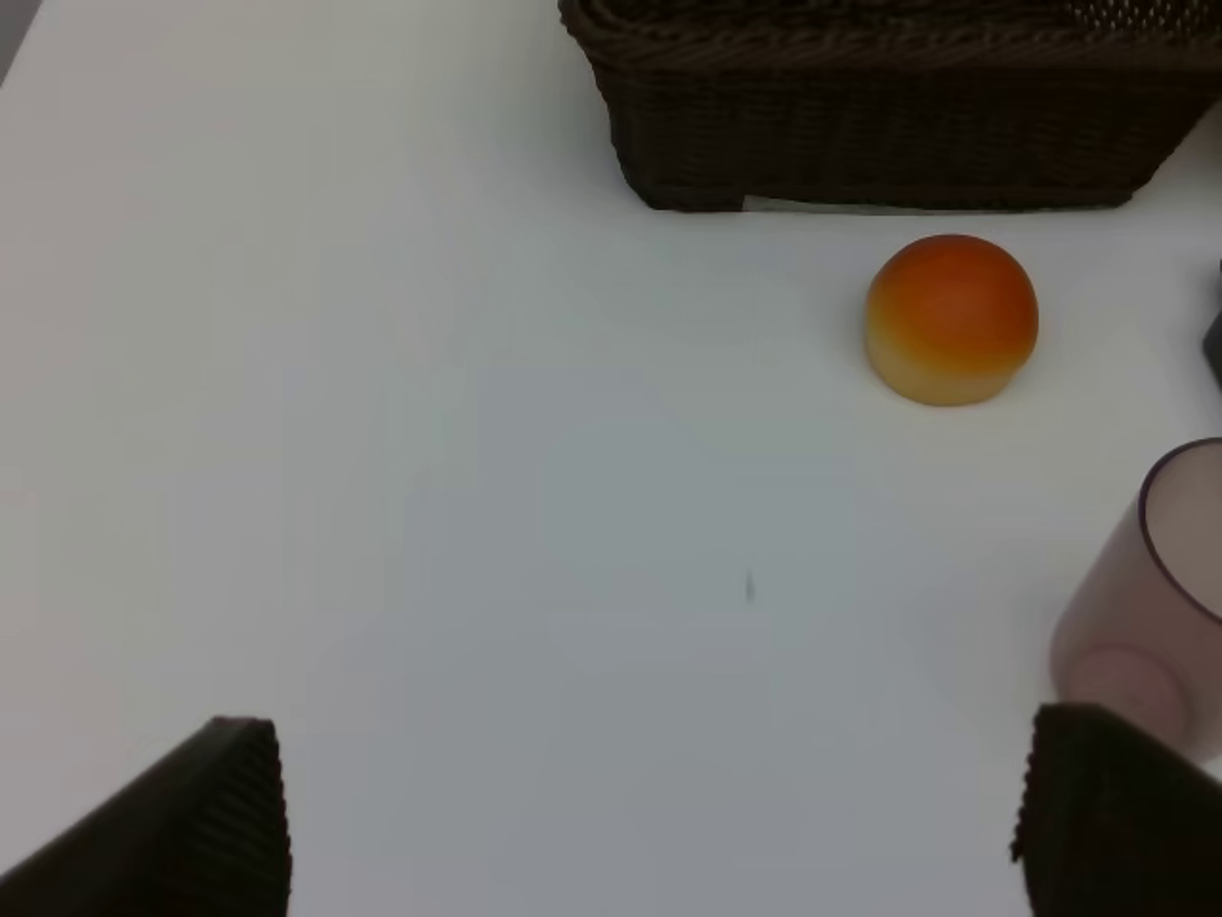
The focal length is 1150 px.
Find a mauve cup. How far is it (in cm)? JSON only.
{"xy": [1156, 583], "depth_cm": 30.7}
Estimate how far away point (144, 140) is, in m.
0.553
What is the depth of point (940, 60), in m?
0.433
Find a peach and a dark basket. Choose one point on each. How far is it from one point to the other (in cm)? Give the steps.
Peach: at (953, 318), depth ~ 44.0 cm
Dark basket: at (898, 134), depth ~ 47.6 cm
Difference in the image plane ~ 8.0 cm
Depth difference = 47.6 - 44.0 = 3.6 cm
Straight-line distance = sqrt(difference in the image plane**2 + depth difference**2) = sqrt(8.0**2 + 3.6**2) = 8.8 cm
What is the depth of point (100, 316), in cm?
48.8
